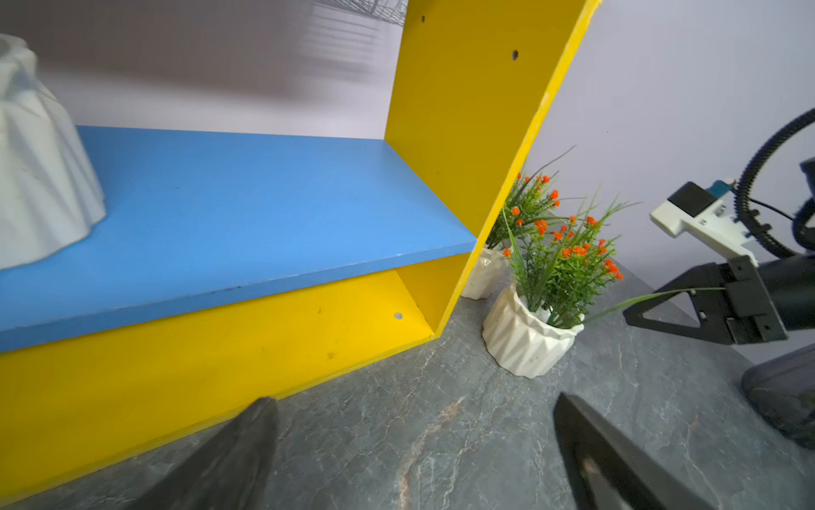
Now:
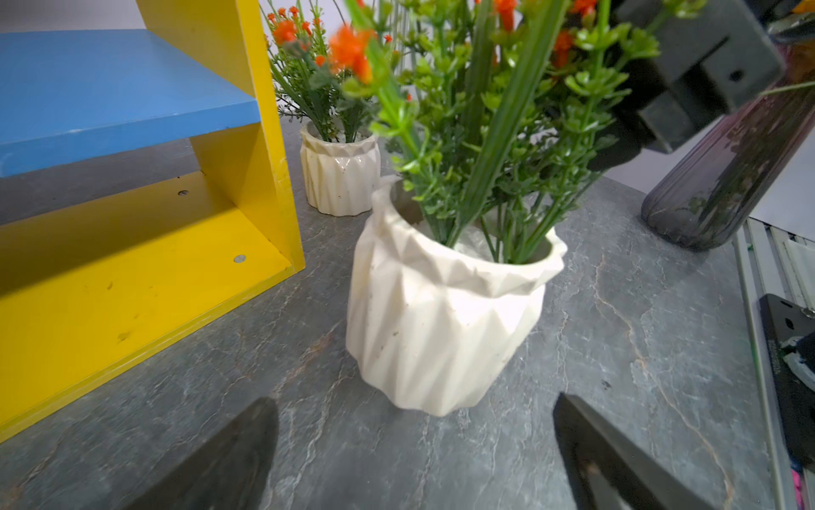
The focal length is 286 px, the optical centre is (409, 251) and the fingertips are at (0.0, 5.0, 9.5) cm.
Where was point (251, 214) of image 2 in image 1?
[410, 282]
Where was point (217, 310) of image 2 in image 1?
[382, 354]
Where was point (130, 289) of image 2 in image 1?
[332, 318]
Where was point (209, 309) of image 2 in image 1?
[378, 352]
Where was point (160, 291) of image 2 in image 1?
[349, 326]
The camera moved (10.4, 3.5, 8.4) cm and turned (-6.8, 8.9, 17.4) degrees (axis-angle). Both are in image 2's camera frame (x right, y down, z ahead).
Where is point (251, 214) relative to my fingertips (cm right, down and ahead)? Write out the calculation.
In image 1: (410, 282)
Lens distortion: small
Without the rotation = (410, 282) rotated by (6.8, -8.9, -17.4) degrees = (370, 254)
Shift in x = 370 - 251 = 119 px
Pixels from centre = 370 - 409 = -39 px
Depth = (focal length * move right - pixels from centre * move ahead) / shift = (286 * 10.4 - (-39) * 8.4) / 119 = (2974.4 - (-327.6)) / 119 = 3302 / 119 = 27.7 cm
Right of the camera ≈ -15.3 cm
Down from the camera ≈ -3.3 cm
Offset = (right, down, depth) - fingertips = (-15.3, -3.3, 27.7) - (0.0, 5.0, 9.5) = (-15.3, -8.3, 18.2) cm
Between the fingers? no
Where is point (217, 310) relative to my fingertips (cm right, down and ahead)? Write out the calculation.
In image 1: (382, 354)
Lens distortion: small
Without the rotation = (382, 354) rotated by (6.8, -8.9, -17.4) degrees = (365, 329)
Shift in x = 365 - 217 = 148 px
Pixels from centre = 365 - 409 = -44 px
Depth = (focal length * move right - pixels from centre * move ahead) / shift = (286 * 10.4 - (-44) * 8.4) / 148 = (2974.4 - (-369.6)) / 148 = 3344 / 148 = 22.6 cm
Right of the camera ≈ -15.3 cm
Down from the camera ≈ 4.4 cm
Offset = (right, down, depth) - fingertips = (-15.3, 4.4, 22.6) - (0.0, 5.0, 9.5) = (-15.3, -0.6, 13.1) cm
Between the fingers? no
